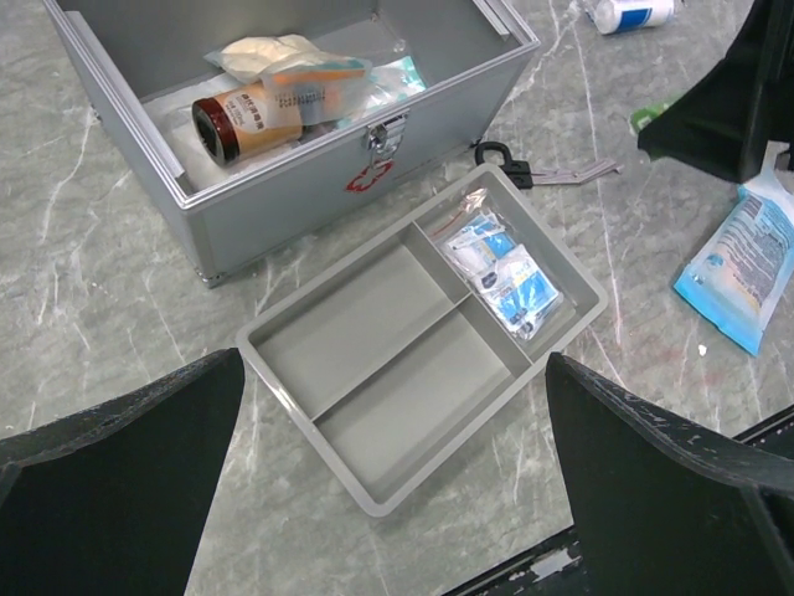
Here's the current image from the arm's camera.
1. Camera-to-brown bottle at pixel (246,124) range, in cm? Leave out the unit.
35.0
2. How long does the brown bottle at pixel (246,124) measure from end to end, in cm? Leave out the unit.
6.7
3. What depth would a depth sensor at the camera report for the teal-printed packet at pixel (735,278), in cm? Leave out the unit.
47.1
